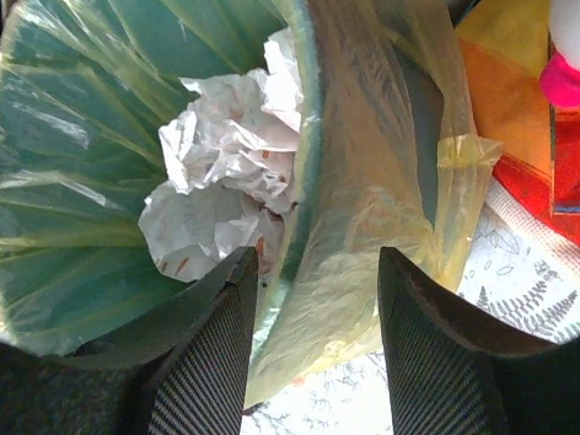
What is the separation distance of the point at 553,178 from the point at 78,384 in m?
0.318

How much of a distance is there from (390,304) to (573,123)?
9.68 inches

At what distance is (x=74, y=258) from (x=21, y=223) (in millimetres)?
36

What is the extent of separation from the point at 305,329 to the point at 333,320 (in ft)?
0.063

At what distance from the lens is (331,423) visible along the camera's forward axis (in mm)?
464

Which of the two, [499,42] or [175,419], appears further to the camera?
[499,42]

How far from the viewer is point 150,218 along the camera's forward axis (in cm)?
30.9

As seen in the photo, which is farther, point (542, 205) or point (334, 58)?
point (542, 205)

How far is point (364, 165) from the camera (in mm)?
168

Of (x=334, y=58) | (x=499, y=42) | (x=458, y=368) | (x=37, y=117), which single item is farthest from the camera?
(x=499, y=42)

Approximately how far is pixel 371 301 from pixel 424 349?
0.128 metres

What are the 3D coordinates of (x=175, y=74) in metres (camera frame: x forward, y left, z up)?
(0.309, 0.074, 0.093)

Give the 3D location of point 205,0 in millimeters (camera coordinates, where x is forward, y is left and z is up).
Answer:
(269, 48, 124)

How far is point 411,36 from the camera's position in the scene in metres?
0.249

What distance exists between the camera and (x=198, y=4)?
0.886 ft

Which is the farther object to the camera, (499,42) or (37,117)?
(499,42)

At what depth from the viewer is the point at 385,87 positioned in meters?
0.193

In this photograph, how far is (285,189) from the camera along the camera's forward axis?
0.992ft

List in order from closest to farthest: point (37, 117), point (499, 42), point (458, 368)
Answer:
point (458, 368), point (37, 117), point (499, 42)

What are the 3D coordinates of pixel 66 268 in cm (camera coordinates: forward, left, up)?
(29.4, 13.4, -3.0)

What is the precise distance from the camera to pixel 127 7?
269mm

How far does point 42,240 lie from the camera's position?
293 millimetres

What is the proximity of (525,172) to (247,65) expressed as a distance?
0.658ft
